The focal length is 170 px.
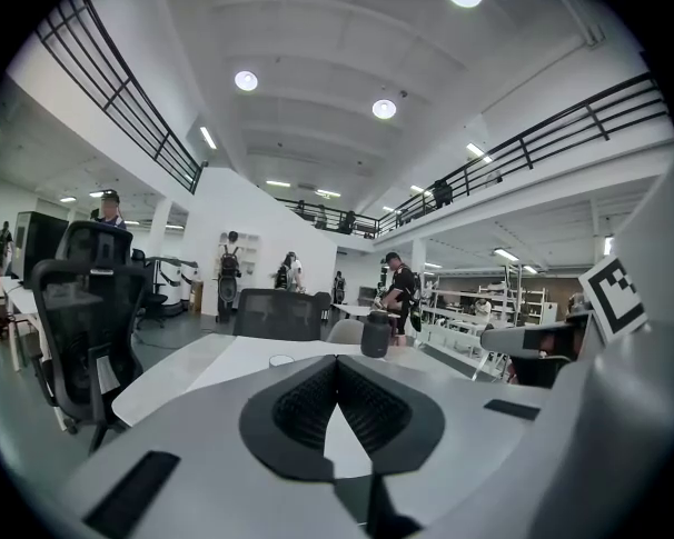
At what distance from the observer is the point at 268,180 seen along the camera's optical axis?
654.4 centimetres

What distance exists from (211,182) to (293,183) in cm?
398.4

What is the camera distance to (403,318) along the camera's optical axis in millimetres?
2213

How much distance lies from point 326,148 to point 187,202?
4.473 m

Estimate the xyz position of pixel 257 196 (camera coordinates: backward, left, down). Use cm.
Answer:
(-359.1, 187.3, -174.9)

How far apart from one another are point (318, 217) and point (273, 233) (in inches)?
83.74

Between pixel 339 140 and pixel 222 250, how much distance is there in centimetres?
473.7

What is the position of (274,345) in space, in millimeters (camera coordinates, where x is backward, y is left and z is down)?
(-721, 296, 356)

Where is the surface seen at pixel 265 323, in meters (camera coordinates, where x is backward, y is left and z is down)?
(-0.813, 0.375, 0.284)

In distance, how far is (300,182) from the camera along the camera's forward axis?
670.4cm

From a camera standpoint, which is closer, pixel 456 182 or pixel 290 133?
pixel 456 182

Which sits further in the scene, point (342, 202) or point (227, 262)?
point (342, 202)

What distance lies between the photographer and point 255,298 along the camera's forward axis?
0.860 m

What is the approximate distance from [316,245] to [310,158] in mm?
3797

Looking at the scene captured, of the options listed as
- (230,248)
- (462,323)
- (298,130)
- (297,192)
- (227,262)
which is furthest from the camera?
(297,192)

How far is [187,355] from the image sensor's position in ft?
1.464

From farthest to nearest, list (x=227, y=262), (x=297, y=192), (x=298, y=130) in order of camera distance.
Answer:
1. (x=297, y=192)
2. (x=298, y=130)
3. (x=227, y=262)

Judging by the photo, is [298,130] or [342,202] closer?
[298,130]

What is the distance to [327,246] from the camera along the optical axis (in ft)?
13.138

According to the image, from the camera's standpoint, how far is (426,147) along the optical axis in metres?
3.618

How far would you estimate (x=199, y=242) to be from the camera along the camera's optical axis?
3.163 metres

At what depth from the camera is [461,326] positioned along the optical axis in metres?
3.463

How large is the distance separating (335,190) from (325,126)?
3007 millimetres
